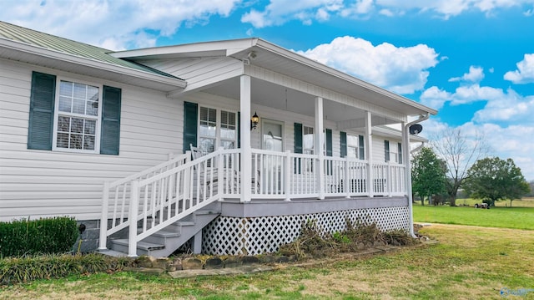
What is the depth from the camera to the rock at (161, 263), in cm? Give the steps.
Edge pixels: (152, 264), (168, 264)
Physical size parallel to the image plane ≈ 23.4 cm
Size in pixels = 168 - 152 = 16 px
Focal length ≈ 360 px
Distance = focal length * physical size / size in pixels = 360 * 23.4 / 16 = 526.5 cm
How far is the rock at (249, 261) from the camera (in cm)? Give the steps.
Edge pixels: (241, 260), (259, 259)
Physical size parallel to the image plane ≈ 27.7 cm
Size in pixels = sqrt((259 - 241)^2 + (260 - 259)^2) = 18 px
Distance = focal length * physical size / size in pixels = 360 * 27.7 / 18 = 554.0 cm
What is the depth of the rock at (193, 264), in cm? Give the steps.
Edge pixels: (181, 264), (202, 263)
Physical size parallel to the image plane ≈ 29.9 cm
Size in pixels = sqrt((202 - 181)^2 + (264 - 263)^2) = 21 px
Distance = focal length * physical size / size in pixels = 360 * 29.9 / 21 = 512.6 cm
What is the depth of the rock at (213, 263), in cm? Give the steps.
Edge pixels: (204, 265), (223, 264)
Physical size parallel to the image plane ≈ 28.8 cm
Size in pixels = sqrt((223 - 204)^2 + (265 - 264)^2) = 19 px
Distance = focal length * physical size / size in pixels = 360 * 28.8 / 19 = 545.7 cm
